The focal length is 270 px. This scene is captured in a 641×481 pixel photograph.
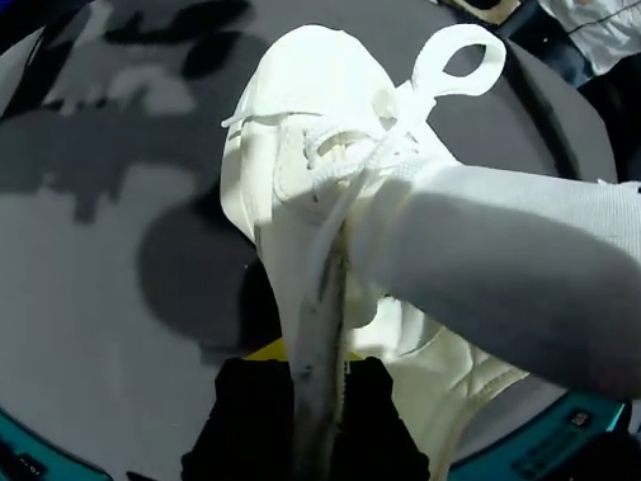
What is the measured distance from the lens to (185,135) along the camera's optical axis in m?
0.178

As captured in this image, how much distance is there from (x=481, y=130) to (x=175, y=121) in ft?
0.959

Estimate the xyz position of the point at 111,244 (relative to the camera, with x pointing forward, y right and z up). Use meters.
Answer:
(0.164, -0.164, -0.004)

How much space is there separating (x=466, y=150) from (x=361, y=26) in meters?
0.168

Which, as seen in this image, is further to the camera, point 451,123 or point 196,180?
point 451,123

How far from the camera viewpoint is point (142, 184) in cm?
17.1

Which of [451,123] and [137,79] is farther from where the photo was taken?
[451,123]

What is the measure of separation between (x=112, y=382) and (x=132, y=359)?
0.040 meters

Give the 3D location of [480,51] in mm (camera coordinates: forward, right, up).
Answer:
(244, 215, 251)

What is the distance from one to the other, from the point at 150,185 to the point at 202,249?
6.6cm

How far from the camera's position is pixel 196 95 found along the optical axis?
7.09 inches

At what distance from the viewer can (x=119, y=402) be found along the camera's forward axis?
0.509ft

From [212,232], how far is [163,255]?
4.3 centimetres

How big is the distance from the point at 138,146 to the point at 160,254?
0.090m

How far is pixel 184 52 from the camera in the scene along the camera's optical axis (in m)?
0.178

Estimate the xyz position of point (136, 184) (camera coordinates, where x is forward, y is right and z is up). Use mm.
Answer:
(170, -142, 43)

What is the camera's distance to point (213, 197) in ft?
0.595

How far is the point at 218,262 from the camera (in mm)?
181

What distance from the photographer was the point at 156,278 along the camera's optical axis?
171 millimetres

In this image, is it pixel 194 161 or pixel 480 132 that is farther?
pixel 480 132

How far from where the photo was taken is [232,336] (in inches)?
7.08
